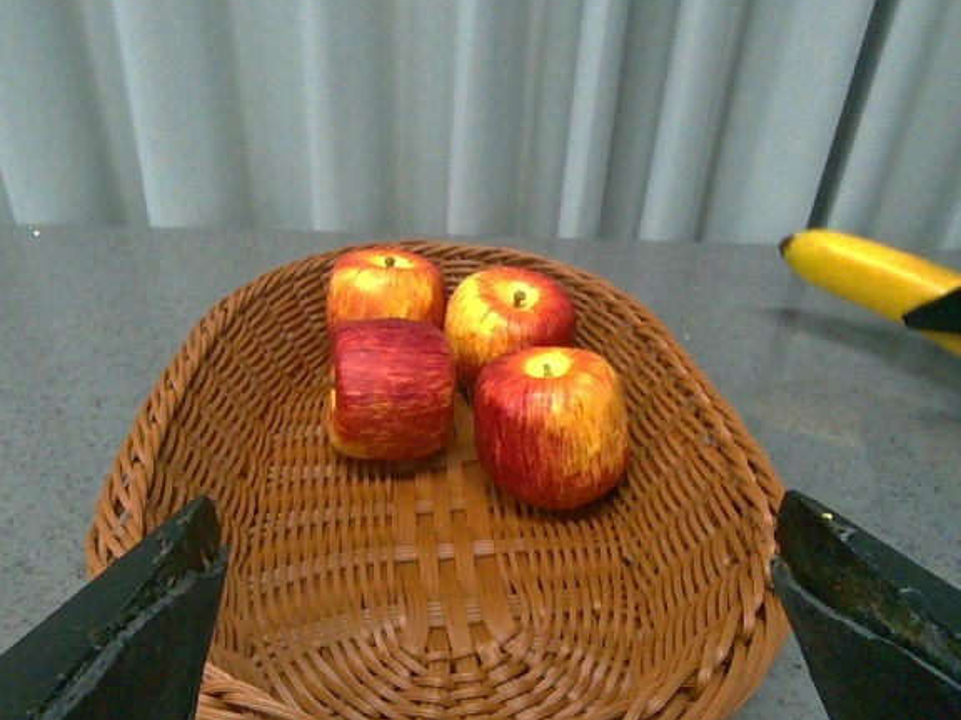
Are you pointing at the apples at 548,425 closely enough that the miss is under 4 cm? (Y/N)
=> N
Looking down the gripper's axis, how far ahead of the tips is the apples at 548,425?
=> 13.7 cm from the fingertips.
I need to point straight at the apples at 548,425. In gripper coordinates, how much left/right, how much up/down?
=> Go 3.9 cm right and 8.3 cm down.
